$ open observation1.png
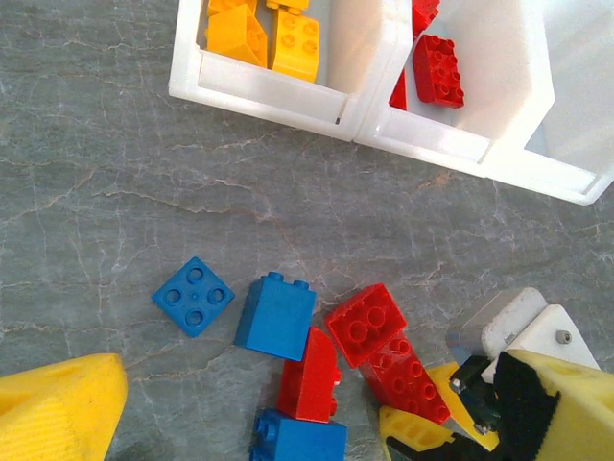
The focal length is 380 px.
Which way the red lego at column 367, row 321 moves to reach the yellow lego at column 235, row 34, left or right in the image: left.
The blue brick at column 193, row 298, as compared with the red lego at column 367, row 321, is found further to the left in the image.
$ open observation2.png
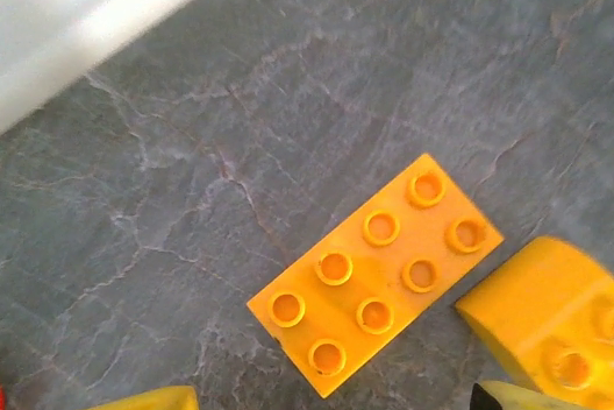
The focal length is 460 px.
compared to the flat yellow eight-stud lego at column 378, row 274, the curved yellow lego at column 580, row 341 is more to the right in this shot.
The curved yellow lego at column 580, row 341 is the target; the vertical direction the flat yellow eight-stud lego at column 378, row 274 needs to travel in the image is down.
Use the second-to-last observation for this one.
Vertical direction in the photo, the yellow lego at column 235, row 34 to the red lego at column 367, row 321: down.
